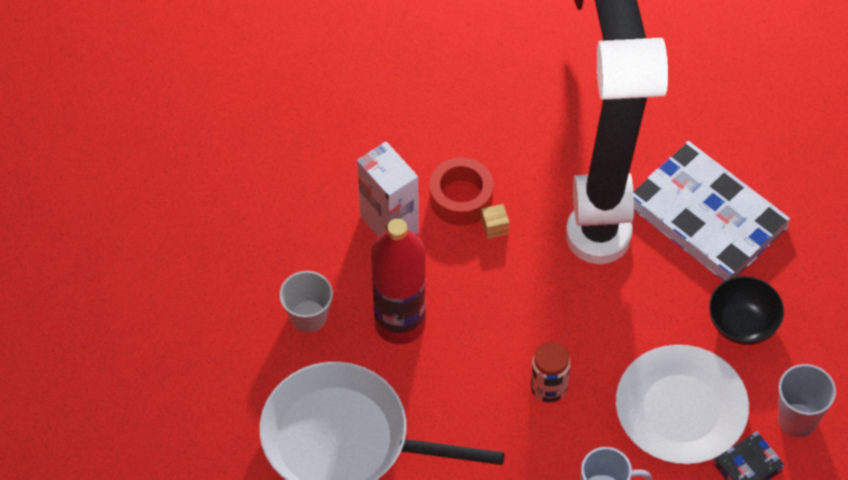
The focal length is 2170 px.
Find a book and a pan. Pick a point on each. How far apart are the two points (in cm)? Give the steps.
Book: pixel (708, 212), depth ~ 378.6 cm
Pan: pixel (343, 426), depth ~ 360.8 cm
Offset in the image plane ~ 72.3 cm
Depth offset = 378.6 - 360.8 = 17.8 cm
Total distance = sqrt(offset in the image plane**2 + depth offset**2) = sqrt(72.3**2 + 17.8**2) = 74.5 cm
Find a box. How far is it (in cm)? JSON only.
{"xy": [387, 190], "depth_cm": 363.7}
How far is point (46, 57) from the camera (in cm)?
400.6
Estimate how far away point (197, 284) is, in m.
3.75
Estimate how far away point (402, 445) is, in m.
3.54
